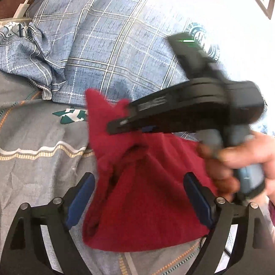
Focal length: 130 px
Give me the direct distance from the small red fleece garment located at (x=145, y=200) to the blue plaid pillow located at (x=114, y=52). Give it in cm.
Around 30 centimeters.
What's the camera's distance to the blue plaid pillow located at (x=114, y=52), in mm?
Around 253 millimeters.
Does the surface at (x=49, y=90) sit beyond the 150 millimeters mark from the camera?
Yes.
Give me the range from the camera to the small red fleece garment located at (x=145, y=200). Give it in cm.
Around 15 centimeters.
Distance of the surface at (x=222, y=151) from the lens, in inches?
Around 4 inches.
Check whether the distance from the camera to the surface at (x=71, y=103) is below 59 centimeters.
Yes.
